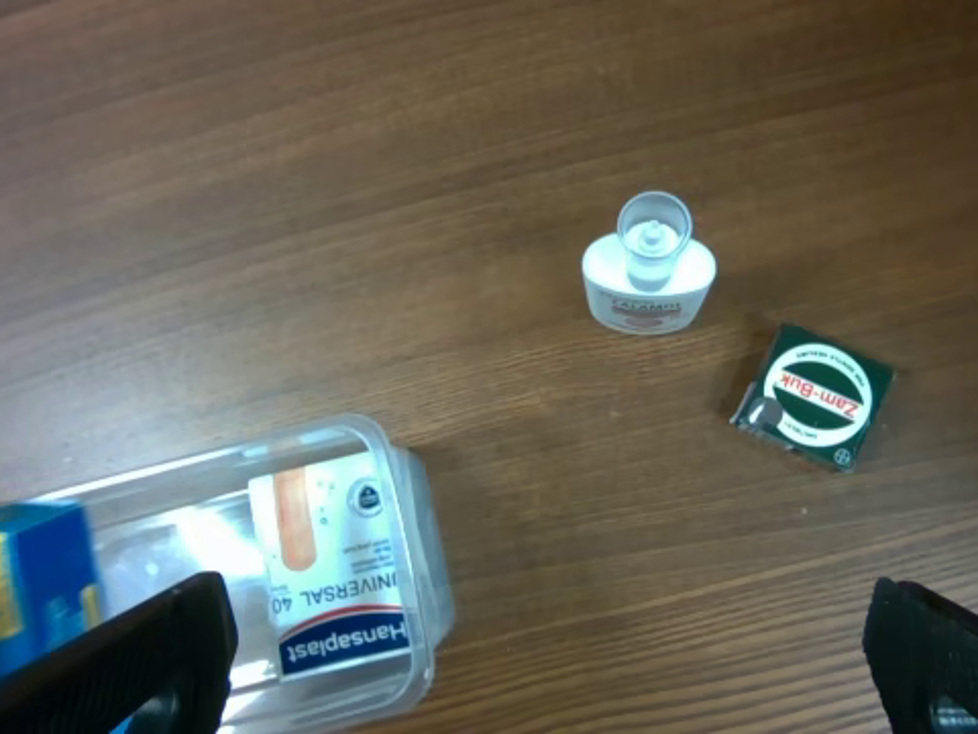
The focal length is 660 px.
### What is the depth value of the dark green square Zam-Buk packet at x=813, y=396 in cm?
The dark green square Zam-Buk packet at x=813, y=396 sits about 35.8 centimeters away.

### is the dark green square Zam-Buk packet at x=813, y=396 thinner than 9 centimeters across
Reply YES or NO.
YES

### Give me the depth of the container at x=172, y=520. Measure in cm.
Around 40.3 centimeters.

